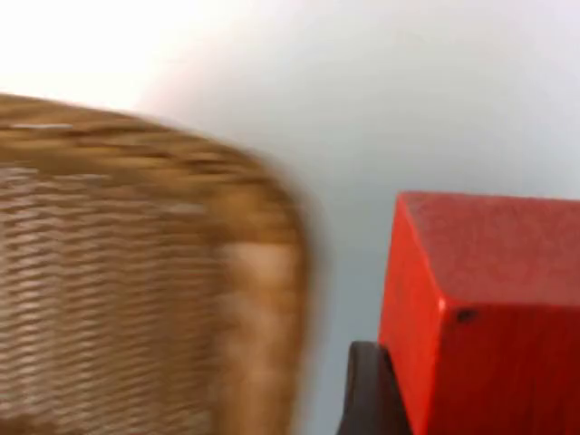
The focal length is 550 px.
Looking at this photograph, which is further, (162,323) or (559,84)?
(162,323)

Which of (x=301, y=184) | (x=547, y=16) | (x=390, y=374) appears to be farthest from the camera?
(x=301, y=184)

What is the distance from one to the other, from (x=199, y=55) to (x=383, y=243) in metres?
0.123

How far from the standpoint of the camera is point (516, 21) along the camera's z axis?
8.62 inches

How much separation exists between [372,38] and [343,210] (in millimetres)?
75

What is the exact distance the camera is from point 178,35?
10.36 inches

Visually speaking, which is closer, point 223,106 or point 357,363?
point 357,363

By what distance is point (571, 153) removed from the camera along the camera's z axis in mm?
220

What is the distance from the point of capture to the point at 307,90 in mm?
248

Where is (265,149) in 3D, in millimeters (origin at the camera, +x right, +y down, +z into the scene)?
(-11, -39, 260)

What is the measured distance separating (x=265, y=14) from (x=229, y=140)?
59 millimetres

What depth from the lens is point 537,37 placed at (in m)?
0.217

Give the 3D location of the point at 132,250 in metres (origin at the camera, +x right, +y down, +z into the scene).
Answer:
(-0.076, 0.008, 0.270)

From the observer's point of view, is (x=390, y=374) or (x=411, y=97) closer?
(x=390, y=374)

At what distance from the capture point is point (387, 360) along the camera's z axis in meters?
0.107

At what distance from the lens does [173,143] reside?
21.6 centimetres

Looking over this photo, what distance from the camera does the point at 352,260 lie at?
9.96 inches

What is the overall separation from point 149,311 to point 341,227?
0.104 metres

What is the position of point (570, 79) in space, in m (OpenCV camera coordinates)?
(0.109, -0.060, 0.216)

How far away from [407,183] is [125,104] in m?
0.145

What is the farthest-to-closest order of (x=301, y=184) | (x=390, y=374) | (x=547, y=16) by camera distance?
(x=301, y=184), (x=547, y=16), (x=390, y=374)

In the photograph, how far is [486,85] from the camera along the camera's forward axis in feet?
0.740

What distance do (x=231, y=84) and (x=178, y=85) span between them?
28mm
